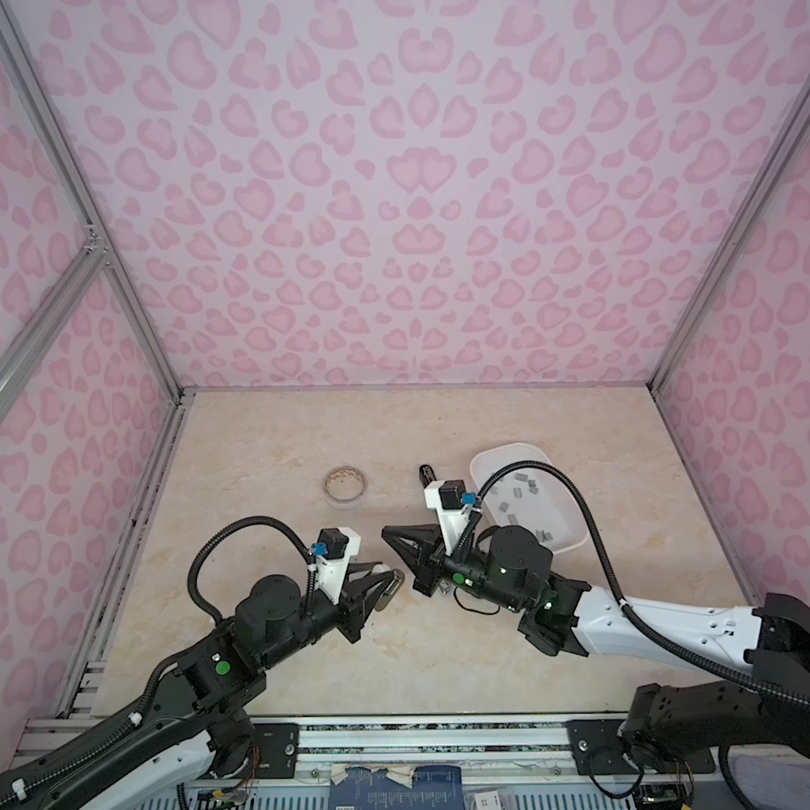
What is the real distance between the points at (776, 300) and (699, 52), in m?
0.423
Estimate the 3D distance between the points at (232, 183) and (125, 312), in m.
0.373
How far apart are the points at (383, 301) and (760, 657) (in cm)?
87.4
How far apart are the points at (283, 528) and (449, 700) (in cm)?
43.0
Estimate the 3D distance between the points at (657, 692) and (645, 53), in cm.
91.8
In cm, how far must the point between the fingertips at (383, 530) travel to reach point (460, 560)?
13.4
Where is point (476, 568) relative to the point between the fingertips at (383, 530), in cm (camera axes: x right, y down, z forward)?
11.9, 3.2, -7.6
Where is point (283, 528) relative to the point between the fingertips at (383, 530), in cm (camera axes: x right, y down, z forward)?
-11.7, -2.7, -12.3
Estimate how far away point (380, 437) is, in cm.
114.1
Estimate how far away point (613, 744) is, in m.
0.748
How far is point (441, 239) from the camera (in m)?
0.983
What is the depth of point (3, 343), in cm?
74.6
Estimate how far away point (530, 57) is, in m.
0.770
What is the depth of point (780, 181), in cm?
85.9
